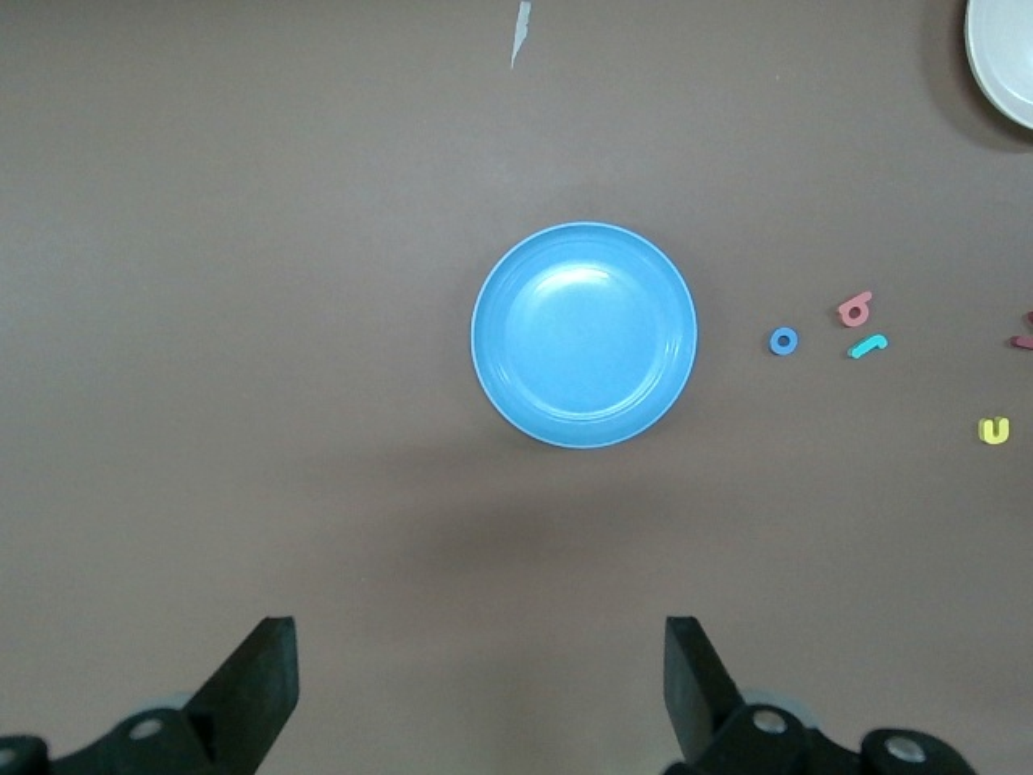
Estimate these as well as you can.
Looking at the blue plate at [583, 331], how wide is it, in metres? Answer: About 0.196 metres
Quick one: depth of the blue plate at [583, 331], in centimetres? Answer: About 56.5 centimetres
